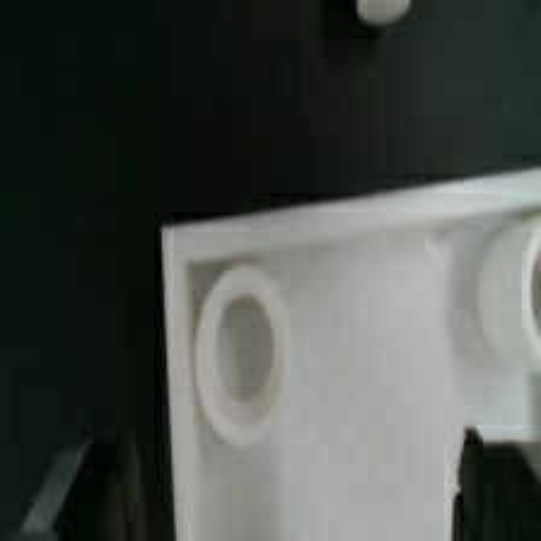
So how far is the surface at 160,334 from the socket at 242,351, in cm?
3.3
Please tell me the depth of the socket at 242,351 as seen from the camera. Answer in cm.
15.4
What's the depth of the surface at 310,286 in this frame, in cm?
15.8
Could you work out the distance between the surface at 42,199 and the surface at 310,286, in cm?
10.8
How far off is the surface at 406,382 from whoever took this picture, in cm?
15.8
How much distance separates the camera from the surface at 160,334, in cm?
15.3
